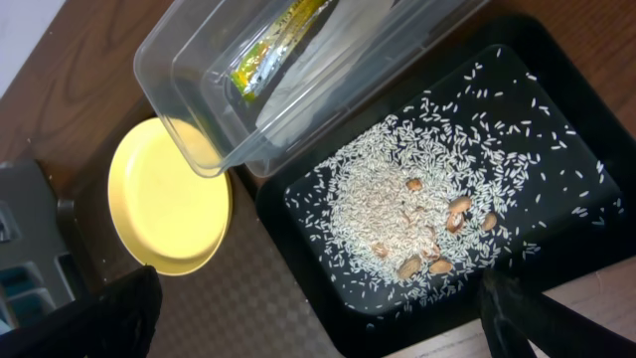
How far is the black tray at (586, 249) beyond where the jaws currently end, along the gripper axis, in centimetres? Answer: The remaining forward travel before the fingers are even with the black tray is 13.0 cm.
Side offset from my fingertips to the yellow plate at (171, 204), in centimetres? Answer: Relative to the jaws, the side-to-side position of the yellow plate is 17.9 cm left.
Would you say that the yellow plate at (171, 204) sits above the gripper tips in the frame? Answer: Yes.
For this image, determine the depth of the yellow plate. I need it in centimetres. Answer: From where the picture was taken, the yellow plate is about 39.5 cm away.
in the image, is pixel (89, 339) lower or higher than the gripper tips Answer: In the image, pixel (89, 339) appears lower than the gripper tips.
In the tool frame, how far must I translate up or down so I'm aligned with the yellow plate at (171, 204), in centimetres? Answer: The up/down move of the end effector in its own frame that lines it up with the yellow plate at (171, 204) is 12.3 cm down.
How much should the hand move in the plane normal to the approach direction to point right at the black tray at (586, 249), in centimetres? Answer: To center the black tray at (586, 249) on the tool axis, the gripper moves 20.7 cm right and 8.0 cm down.
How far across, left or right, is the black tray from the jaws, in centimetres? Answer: Compared with the fingertips, the black tray sits off to the side by 20.7 cm right.
